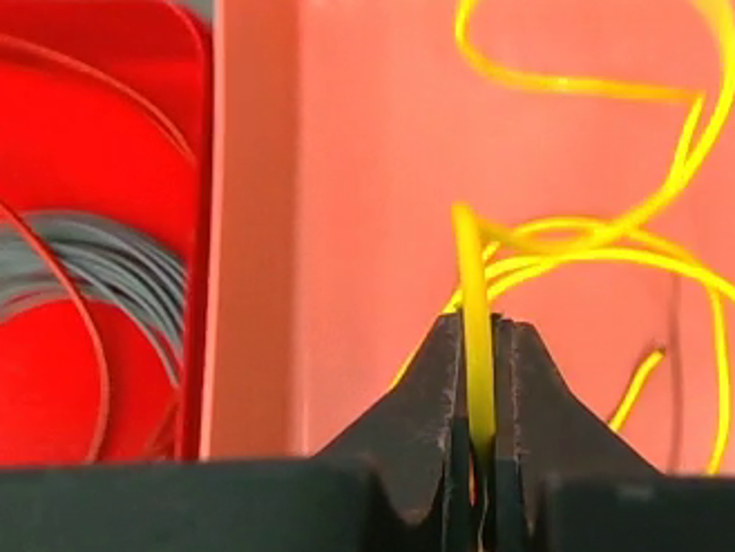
Depth to the point at (724, 195), please. Roughly is fine.
Answer: Somewhere near 242 millimetres.
Depth to the point at (514, 52), please. Roughly is fine.
Answer: Somewhere near 260 millimetres.
Depth to the point at (338, 229), please. Roughly is fine.
Answer: Somewhere near 269 millimetres.
Depth to the point at (497, 345), please. Roughly is fine.
Answer: Somewhere near 127 millimetres.
Depth to the point at (378, 322), please. Roughly is fine.
Answer: Somewhere near 264 millimetres.
Depth to the point at (215, 396), please. Roughly is fine.
Answer: Somewhere near 215 millimetres.
